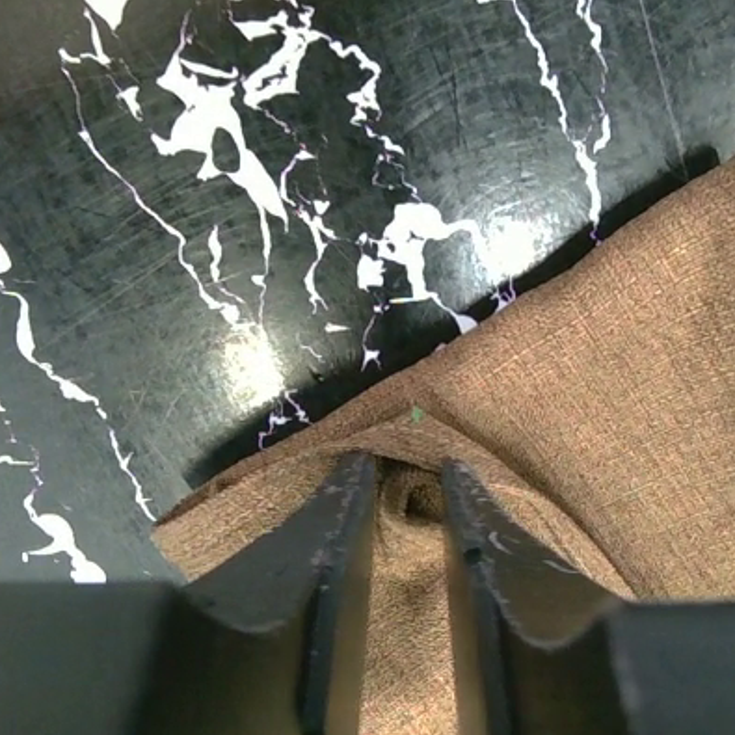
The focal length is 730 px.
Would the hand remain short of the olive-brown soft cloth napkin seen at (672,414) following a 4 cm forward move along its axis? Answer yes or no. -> no
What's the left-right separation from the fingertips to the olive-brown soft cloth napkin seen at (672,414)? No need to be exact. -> 6 cm to the right
